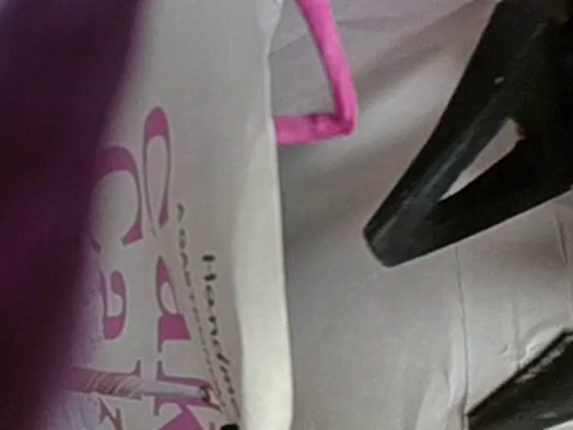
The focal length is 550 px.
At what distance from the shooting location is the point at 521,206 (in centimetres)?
15.7

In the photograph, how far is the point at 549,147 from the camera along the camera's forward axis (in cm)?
14.8

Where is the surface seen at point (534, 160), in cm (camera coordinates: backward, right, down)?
(-15.4, 7.4, -1.5)

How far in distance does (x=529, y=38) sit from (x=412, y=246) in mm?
62

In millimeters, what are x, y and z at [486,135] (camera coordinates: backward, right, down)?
(-133, 51, -19)

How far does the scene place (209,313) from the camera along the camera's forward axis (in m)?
0.09

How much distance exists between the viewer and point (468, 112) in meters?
0.13

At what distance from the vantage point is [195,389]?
106mm

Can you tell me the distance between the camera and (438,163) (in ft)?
0.44

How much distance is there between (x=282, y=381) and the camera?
3.24 inches

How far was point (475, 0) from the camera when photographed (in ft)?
1.46

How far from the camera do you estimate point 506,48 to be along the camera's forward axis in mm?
128

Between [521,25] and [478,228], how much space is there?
5.9cm

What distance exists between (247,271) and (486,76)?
84 millimetres

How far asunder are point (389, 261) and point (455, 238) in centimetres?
2.1

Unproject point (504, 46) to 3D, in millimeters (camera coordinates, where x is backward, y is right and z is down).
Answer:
(-129, 56, -42)
